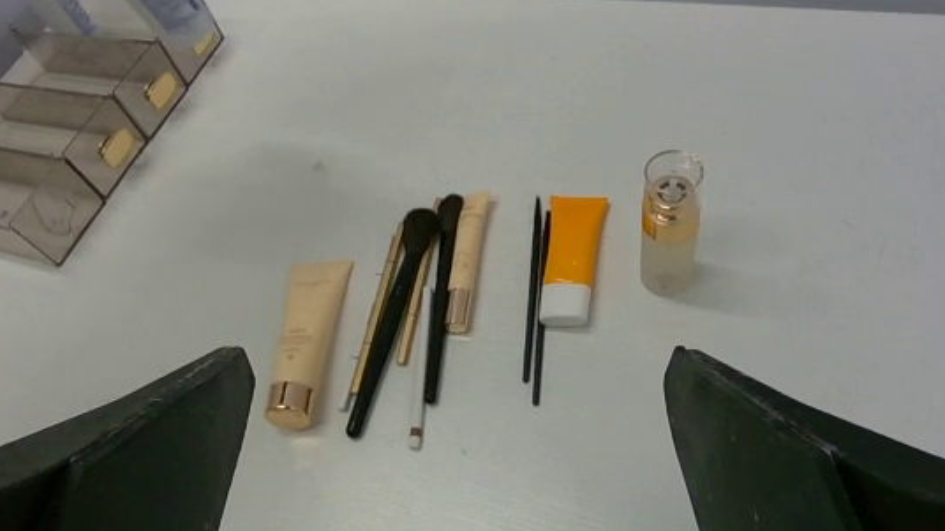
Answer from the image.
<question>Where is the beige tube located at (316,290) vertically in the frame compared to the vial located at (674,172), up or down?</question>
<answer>down</answer>
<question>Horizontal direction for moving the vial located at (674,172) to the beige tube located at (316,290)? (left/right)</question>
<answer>left</answer>
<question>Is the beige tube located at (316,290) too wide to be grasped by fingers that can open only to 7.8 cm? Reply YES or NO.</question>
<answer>NO</answer>
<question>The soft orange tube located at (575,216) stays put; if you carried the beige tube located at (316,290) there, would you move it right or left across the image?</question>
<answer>right</answer>
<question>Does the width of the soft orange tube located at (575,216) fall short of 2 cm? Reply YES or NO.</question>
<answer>NO</answer>
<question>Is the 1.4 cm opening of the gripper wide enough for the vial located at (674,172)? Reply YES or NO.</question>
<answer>NO</answer>
